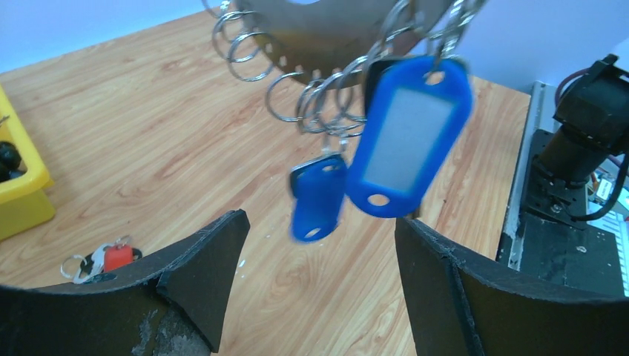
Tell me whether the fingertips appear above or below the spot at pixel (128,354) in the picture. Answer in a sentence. In the picture, the fingertips are above the spot at pixel (128,354).
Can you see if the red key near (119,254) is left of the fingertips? Yes.
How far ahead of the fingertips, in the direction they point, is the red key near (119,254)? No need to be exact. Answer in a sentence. The forward distance from the fingertips along the approach axis to the red key near (119,254) is 5 cm.
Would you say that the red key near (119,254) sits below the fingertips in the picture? Yes.
